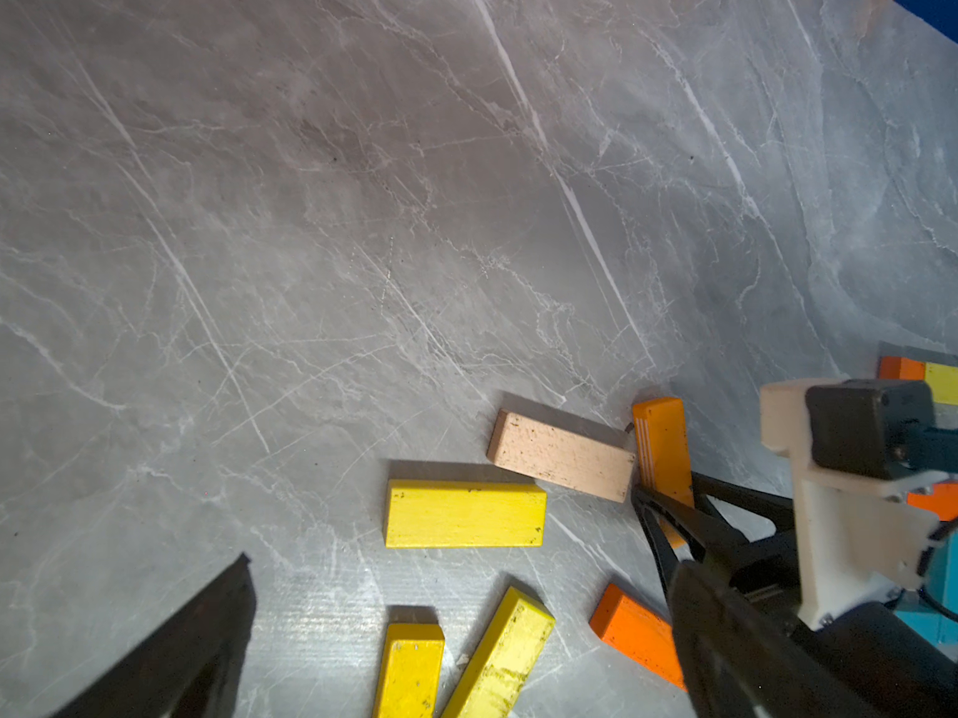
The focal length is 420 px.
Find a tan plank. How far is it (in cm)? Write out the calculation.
Position in the image: (531, 448)
Edge pixels: (553, 482), (569, 432)
Size in pixels = √((569 − 553)² + (482 − 432)²) = 52 px
Real size ≈ 2.9 cm
Depth = focal length × real size / size in pixels = 420 × 2.9 / 52 = 23.4 cm
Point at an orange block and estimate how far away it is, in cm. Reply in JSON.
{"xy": [626, 625], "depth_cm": 25.6}
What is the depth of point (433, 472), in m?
0.236
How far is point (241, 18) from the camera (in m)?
0.206
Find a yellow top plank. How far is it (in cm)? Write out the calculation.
Position in the image: (481, 703)
Edge pixels: (472, 656), (524, 683)
Size in pixels = √((524 − 472)² + (683 − 656)²) = 59 px
Real size ≈ 3.3 cm
Depth = focal length × real size / size in pixels = 420 × 3.3 / 59 = 23.5 cm
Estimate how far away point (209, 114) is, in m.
0.203
